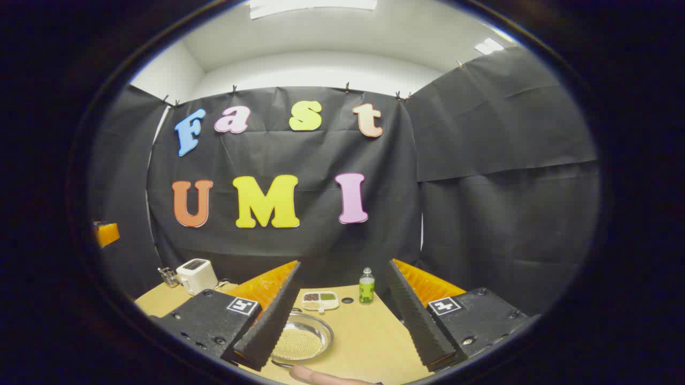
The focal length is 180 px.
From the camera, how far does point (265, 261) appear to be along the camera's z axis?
2.726ft

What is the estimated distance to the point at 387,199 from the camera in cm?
107.0

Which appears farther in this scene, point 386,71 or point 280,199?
point 386,71

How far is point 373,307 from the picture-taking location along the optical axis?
575 mm

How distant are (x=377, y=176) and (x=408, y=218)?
1.229 ft

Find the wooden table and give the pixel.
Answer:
(369, 337)

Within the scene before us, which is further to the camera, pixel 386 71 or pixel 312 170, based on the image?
pixel 386 71

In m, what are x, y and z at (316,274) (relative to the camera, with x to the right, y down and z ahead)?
(-0.152, 0.512, 0.907)

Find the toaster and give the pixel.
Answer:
(195, 275)

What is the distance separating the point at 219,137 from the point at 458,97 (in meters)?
1.418

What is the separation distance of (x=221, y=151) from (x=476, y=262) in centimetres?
155.6

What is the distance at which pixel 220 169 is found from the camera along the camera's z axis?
2.598 feet

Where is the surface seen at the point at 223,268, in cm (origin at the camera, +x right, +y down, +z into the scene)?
(-69.1, 47.4, 74.9)

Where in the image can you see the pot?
(301, 339)

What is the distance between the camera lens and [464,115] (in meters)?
0.656

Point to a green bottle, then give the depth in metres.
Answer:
(366, 286), 0.592 metres

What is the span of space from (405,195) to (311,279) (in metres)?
0.832

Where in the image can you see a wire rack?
(168, 276)

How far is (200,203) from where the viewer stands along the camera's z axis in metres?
0.746

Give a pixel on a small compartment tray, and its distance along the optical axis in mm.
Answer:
(320,300), 629 mm

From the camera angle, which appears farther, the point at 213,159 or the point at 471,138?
the point at 213,159

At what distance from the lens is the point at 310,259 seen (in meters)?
0.907

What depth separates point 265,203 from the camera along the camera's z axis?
0.863 meters
